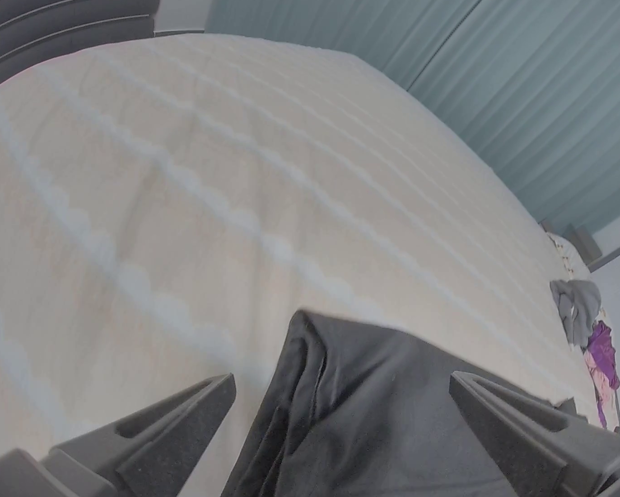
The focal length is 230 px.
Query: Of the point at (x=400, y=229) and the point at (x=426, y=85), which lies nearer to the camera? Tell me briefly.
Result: Closer: the point at (x=400, y=229)
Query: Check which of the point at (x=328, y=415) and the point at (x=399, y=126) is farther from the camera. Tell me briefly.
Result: The point at (x=399, y=126), by depth.
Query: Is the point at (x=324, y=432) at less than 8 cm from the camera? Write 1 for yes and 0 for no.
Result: 0
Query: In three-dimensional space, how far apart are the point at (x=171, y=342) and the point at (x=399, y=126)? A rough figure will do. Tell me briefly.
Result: About 56 cm apart.
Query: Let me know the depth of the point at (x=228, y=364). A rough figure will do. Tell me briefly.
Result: Approximately 11 cm.
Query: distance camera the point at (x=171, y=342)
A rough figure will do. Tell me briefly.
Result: Depth: 11 cm.
